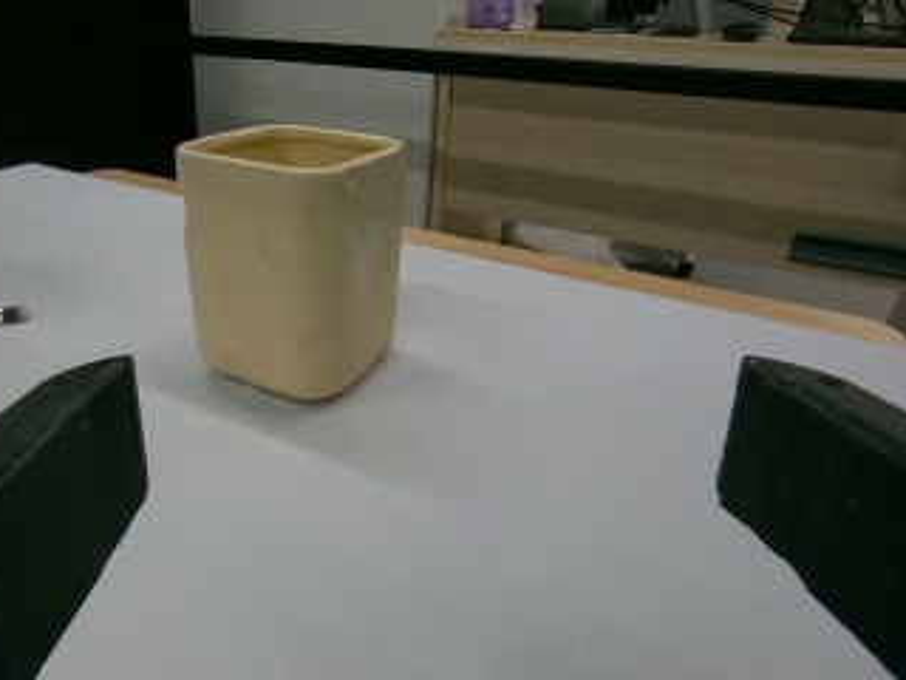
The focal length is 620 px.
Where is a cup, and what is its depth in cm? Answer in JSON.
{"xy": [290, 188], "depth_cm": 23.0}
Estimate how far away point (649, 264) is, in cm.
204.1
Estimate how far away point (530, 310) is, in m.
0.383
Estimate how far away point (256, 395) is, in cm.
29.0
